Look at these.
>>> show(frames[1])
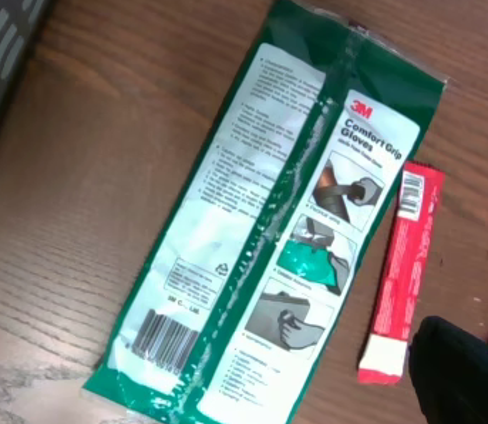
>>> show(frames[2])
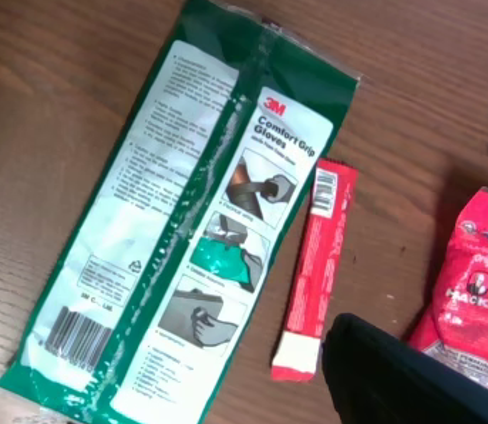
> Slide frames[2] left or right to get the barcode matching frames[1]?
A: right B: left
A
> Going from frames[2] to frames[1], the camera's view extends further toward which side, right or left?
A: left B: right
A
